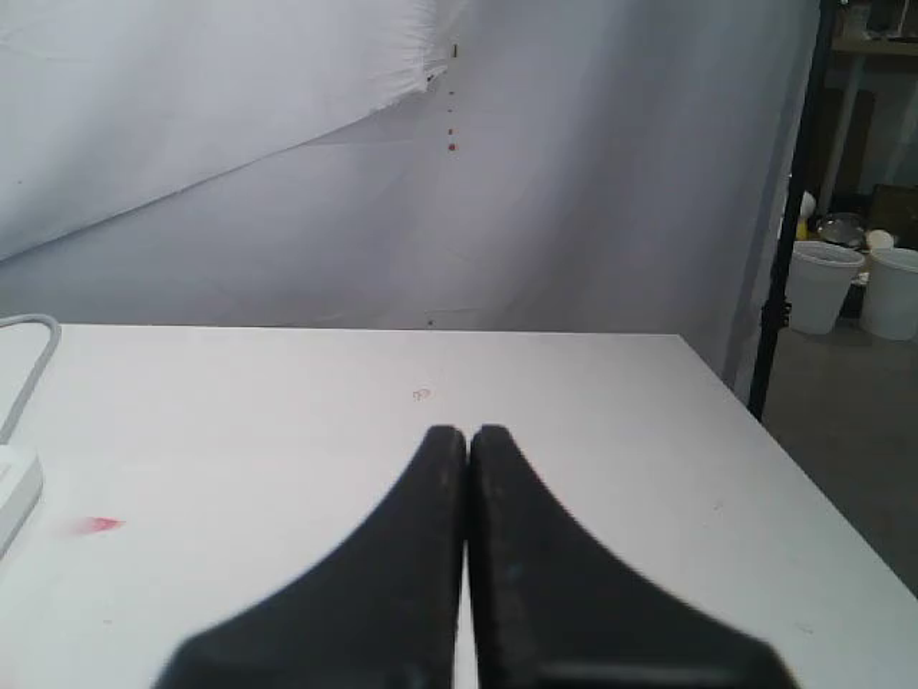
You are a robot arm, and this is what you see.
Q1. how far in front of the tool tip is the power strip, along the approach
A1. approx. 27.0 centimetres

Q2. Left/right offset of the power strip with respect to the end effector?
A2. left by 25.8 centimetres

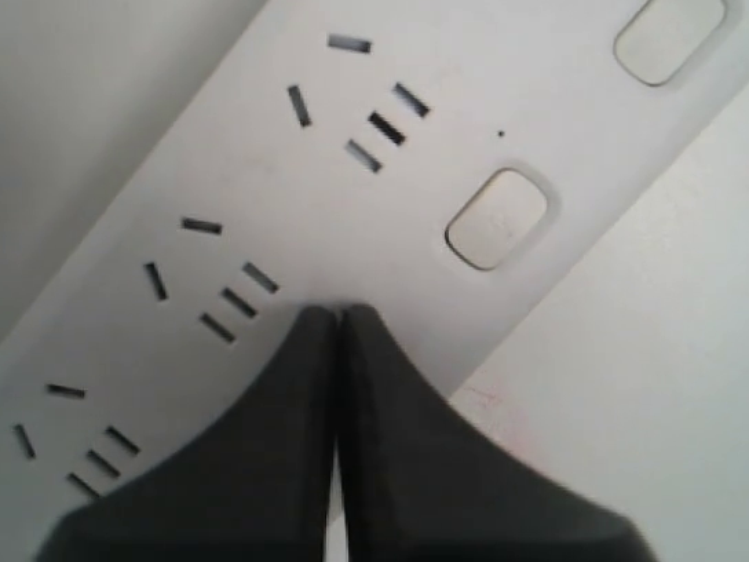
Q3. how far in front of the tool tip is the power strip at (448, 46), along the approach
A3. approx. 0.6 centimetres

Q4. Left/right offset of the power strip with respect to the end effector?
A4. right by 1.7 centimetres

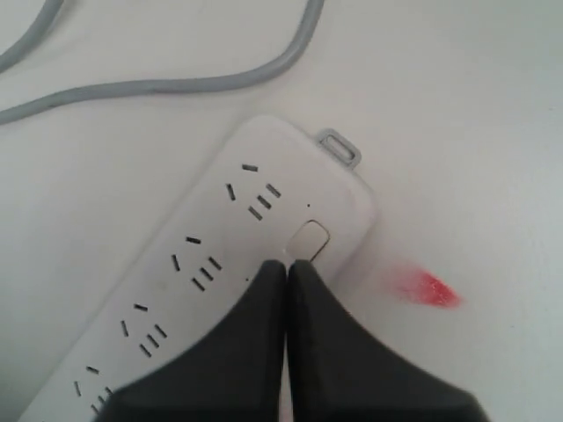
Q5. how far in front of the tool tip is the power strip, along the approach
A5. approx. 6.8 centimetres

Q6. Left/right offset of the power strip with respect to the end effector?
A6. left by 0.3 centimetres

